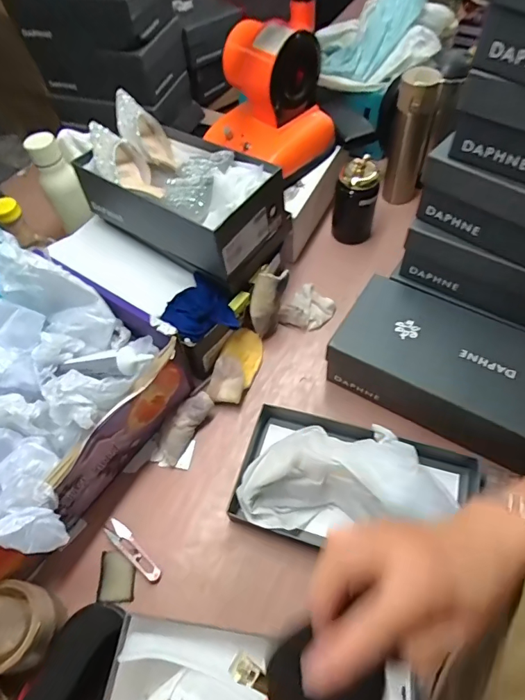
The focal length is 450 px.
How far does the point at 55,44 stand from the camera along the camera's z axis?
0.95m

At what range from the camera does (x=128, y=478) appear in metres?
0.63

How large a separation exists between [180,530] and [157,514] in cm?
3.9

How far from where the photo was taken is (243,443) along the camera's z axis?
2.165 feet

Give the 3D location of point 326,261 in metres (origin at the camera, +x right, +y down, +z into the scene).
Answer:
(0.144, -0.199, 1.000)

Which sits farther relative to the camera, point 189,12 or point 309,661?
point 189,12

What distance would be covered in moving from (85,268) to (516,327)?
2.059 feet

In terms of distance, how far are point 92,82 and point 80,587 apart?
100.6 cm

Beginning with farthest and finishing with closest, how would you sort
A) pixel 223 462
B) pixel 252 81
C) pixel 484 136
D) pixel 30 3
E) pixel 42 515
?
pixel 30 3, pixel 252 81, pixel 223 462, pixel 484 136, pixel 42 515

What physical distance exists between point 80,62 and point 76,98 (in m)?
0.10

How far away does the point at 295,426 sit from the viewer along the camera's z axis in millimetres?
659

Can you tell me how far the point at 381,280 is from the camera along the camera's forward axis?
66.6 centimetres

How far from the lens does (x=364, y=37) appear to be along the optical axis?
0.86 metres

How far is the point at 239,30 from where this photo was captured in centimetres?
71.6

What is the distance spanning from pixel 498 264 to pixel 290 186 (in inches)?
14.88

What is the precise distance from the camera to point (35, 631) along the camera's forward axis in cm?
48.2

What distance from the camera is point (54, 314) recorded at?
24.66 inches

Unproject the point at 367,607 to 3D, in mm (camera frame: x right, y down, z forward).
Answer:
(58, 141, 244)

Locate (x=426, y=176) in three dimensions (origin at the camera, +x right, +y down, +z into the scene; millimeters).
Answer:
(206, -218, 558)

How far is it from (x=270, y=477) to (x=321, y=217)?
54.2cm

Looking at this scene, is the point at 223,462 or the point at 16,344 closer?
the point at 16,344

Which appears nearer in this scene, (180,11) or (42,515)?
(42,515)

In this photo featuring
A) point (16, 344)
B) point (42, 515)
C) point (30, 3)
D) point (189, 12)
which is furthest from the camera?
point (189, 12)
